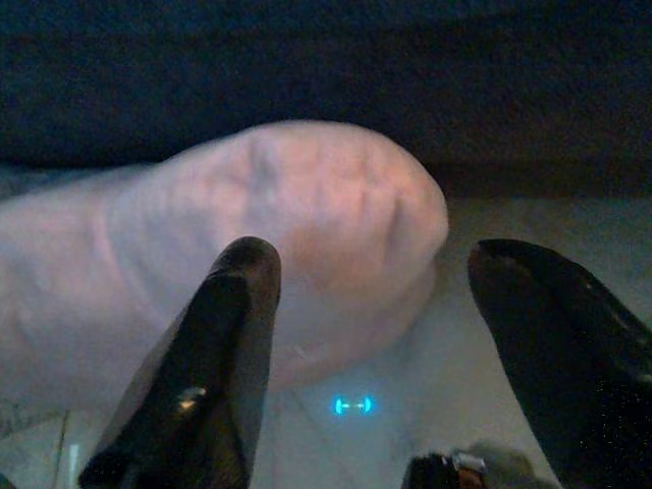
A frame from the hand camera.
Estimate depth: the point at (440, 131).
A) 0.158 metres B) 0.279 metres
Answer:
A) 0.158 metres
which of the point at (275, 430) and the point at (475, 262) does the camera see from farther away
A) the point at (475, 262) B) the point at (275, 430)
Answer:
B) the point at (275, 430)
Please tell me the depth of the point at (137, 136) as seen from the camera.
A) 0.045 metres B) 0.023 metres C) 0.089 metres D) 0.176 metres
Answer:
D) 0.176 metres
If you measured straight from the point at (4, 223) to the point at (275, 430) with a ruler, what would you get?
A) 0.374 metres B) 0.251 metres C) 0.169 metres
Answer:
A) 0.374 metres
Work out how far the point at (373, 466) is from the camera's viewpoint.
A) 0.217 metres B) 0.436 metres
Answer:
B) 0.436 metres
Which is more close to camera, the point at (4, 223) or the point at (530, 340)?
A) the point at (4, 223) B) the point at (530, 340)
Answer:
B) the point at (530, 340)
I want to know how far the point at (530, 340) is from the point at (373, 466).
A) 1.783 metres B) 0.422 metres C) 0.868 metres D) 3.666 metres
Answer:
B) 0.422 metres
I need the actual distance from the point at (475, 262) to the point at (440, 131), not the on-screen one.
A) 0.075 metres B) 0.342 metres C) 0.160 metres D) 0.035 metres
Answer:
A) 0.075 metres
